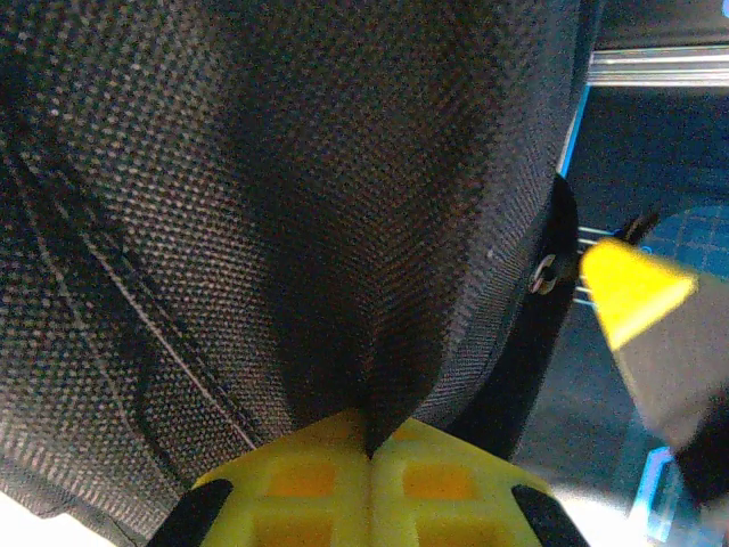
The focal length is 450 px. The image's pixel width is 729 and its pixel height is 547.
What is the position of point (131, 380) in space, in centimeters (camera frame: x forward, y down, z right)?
(7.3, 1.8, -3.9)

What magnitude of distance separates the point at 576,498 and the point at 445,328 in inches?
28.11

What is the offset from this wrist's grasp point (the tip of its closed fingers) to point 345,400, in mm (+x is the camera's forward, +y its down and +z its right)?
(3, -7, -5)

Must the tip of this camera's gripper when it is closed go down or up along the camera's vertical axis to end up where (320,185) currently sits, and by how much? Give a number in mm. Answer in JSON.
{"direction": "up", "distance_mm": 50}

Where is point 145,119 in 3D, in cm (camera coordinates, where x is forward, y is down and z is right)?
(6.3, -2.2, -3.1)

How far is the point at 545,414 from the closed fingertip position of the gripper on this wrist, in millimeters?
676

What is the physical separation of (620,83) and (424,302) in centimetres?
76.9

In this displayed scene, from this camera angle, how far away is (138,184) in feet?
0.215

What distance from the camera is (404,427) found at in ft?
0.264

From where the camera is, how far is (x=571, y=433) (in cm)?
65.8

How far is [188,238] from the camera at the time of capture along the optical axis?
0.072 metres

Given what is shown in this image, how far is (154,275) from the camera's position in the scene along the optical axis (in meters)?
0.071

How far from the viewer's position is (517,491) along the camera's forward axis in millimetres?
61

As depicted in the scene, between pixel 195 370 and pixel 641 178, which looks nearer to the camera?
pixel 195 370

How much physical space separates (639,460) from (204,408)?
710mm

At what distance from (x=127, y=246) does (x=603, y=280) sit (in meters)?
0.165

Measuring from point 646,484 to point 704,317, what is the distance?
596 mm

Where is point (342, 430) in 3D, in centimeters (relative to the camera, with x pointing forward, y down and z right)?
(8.0, 2.8, -0.4)

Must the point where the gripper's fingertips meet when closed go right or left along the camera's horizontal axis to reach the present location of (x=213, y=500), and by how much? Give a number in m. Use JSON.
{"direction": "left", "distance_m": 0.022}

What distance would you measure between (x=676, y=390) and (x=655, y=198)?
59.9 cm

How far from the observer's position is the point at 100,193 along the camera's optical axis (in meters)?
0.064

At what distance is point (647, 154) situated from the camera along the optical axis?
65.6cm

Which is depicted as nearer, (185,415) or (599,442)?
(185,415)

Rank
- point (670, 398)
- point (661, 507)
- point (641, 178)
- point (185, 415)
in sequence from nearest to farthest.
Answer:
point (185, 415)
point (670, 398)
point (661, 507)
point (641, 178)

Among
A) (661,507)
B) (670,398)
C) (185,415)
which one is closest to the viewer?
(185,415)

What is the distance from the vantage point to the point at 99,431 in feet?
0.236

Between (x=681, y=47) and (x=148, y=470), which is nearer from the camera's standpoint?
(x=148, y=470)
